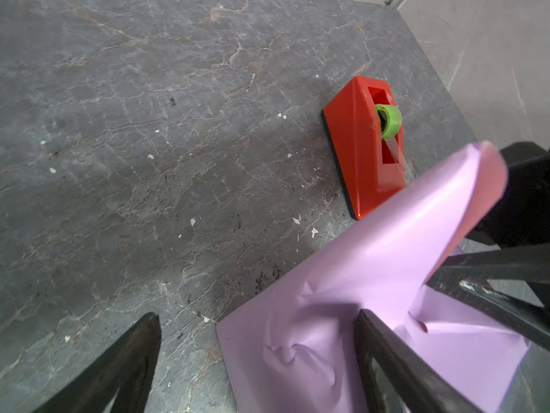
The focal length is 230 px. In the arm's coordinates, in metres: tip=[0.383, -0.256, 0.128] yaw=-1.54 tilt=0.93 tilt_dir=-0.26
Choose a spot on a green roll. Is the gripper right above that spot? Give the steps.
Green roll: pixel (389, 119)
Spot straight below the gripper: (206, 317)
Error right in the image ≈ 0.175 m
Error up in the image ≈ 0.183 m
Image right, in the arm's axes = (cos(yaw), sin(yaw)) = (cos(-1.54), sin(-1.54)) = (0.031, -1.000)
Image up, in the arm's axes = (-sin(yaw), cos(yaw)) = (1.000, 0.031)
Move = error right · image right + error up · image up = 0.175 · (0.031, -1.000) + 0.183 · (1.000, 0.031) = (0.188, -0.169) m
New position = tip + move = (0.383, -0.256) + (0.188, -0.169) = (0.571, -0.425) m
Length of the move = √(0.188² + (-0.169)²) = 0.253 m
Lined up (within 0.02 m)? 0.253 ≥ 0.02, so no
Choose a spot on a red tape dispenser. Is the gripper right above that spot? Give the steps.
Red tape dispenser: pixel (364, 150)
Spot straight below the gripper: (206, 317)
Error right in the image ≈ 0.160 m
Error up in the image ≈ 0.160 m
Image right, in the arm's axes = (cos(yaw), sin(yaw)) = (cos(-1.54), sin(-1.54)) = (0.031, -1.000)
Image up, in the arm's axes = (-sin(yaw), cos(yaw)) = (1.000, 0.031)
Move = error right · image right + error up · image up = 0.160 · (0.031, -1.000) + 0.160 · (1.000, 0.031) = (0.165, -0.155) m
New position = tip + move = (0.383, -0.256) + (0.165, -0.155) = (0.548, -0.411) m
Length of the move = √(0.165² + (-0.155)²) = 0.226 m
Lined up (within 0.02 m)? 0.226 ≥ 0.02, so no
